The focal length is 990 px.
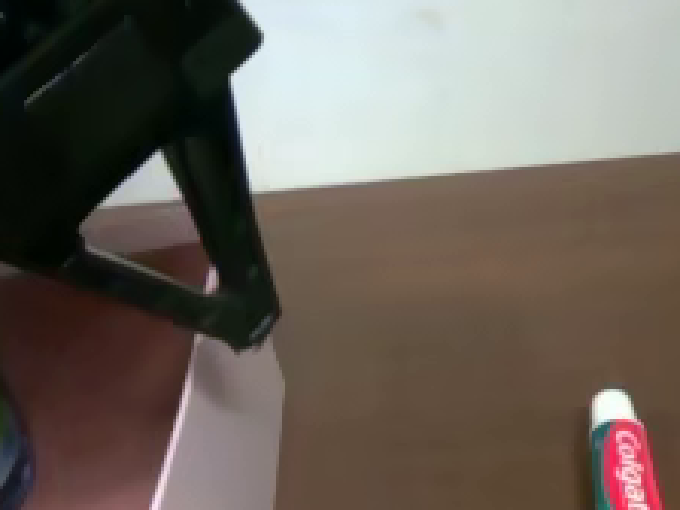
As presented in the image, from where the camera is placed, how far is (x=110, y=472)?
1.403 feet

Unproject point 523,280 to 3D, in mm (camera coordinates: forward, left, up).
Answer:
(495, -94, -13)

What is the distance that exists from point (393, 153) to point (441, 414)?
0.868 ft

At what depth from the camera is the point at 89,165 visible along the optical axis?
8.17 inches

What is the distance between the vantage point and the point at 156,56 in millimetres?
200

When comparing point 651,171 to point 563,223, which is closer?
point 563,223

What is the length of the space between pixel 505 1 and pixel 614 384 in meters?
0.273

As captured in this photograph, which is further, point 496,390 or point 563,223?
point 563,223

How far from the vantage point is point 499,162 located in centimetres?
62.7

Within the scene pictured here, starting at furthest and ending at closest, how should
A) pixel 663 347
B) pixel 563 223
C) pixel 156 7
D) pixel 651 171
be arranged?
pixel 651 171
pixel 563 223
pixel 663 347
pixel 156 7

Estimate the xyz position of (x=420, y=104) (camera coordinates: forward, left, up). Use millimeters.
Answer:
(621, -52, 93)

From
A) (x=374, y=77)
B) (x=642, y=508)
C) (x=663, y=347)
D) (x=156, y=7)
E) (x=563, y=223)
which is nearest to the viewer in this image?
(x=156, y=7)

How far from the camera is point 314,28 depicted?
0.613m

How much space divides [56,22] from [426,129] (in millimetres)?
437

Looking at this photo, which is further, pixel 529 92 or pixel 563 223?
pixel 529 92

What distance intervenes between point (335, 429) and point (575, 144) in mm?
283

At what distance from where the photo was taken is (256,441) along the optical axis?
1.219 ft

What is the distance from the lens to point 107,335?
527 millimetres

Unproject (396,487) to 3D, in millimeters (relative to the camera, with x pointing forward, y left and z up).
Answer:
(377, -22, -89)

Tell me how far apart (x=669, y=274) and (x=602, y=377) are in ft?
0.301

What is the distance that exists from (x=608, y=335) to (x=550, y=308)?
0.124 feet

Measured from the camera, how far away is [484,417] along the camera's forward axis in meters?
0.401

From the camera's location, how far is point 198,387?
0.313 meters
